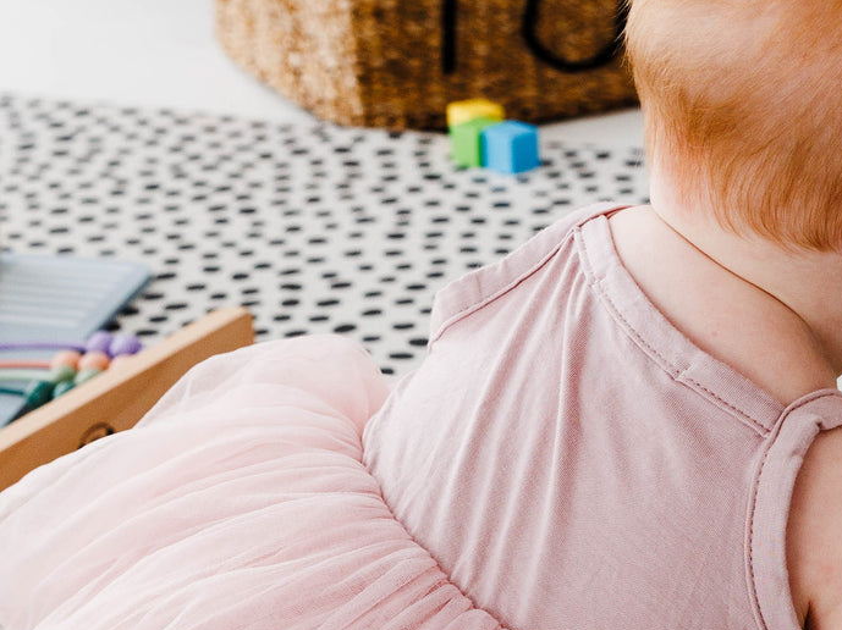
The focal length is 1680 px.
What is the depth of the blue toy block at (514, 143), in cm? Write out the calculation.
Opposite edges: (481, 147), (538, 147)
True span ≈ 5.8 cm
Span in the image = 538 - 481 = 57 px
Distance = focal length × true span / span in the image = 1680 × 5.8 / 57 = 170.9 cm
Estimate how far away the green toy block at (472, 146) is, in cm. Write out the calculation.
Opposite edges: (452, 161), (501, 120)
True span ≈ 6.5 cm
Span in the image = √((501 - 452)² + (161 - 120)²) = 64 px
Distance = focal length × true span / span in the image = 1680 × 6.5 / 64 = 170.6 cm
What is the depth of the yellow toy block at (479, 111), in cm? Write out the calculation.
Opposite edges: (446, 117), (503, 107)
True span ≈ 6.0 cm
Span in the image = √((503 - 446)² + (117 - 107)²) = 58 px
Distance = focal length × true span / span in the image = 1680 × 6.0 / 58 = 173.8 cm
